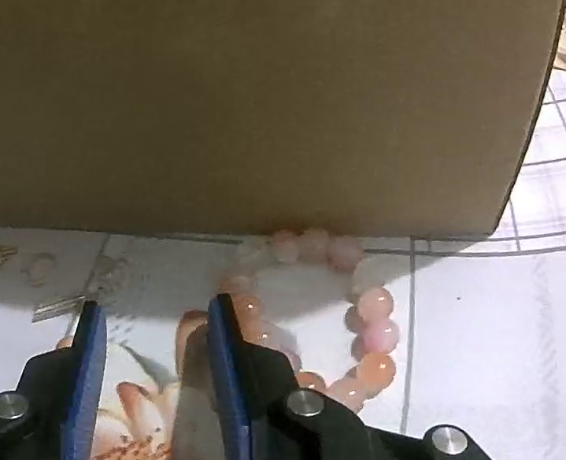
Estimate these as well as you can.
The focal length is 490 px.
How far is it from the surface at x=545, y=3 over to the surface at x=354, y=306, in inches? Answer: Roughly 3.6 in in a straight line.
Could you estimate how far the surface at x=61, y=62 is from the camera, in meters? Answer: I'd estimate 0.096 m.
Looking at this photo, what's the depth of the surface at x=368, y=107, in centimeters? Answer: I'd say 10.5 cm.
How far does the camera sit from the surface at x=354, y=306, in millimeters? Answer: The camera is 137 mm from the surface at x=354, y=306.
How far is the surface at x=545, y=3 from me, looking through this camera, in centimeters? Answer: Depth: 8.0 cm.
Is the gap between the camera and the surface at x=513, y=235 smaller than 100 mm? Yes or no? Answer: No.
